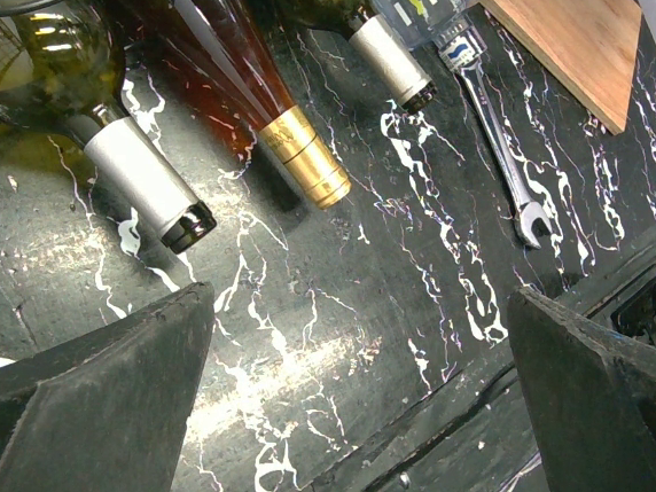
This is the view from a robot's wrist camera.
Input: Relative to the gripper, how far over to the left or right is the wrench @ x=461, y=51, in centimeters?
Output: 7.7 cm to the right
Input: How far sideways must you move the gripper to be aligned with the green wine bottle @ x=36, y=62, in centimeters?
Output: 14.5 cm to the left
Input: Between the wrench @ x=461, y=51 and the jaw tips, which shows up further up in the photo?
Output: the wrench @ x=461, y=51
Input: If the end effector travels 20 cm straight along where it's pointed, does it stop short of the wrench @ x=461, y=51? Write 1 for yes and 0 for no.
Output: 1
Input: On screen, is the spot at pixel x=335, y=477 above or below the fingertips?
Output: below
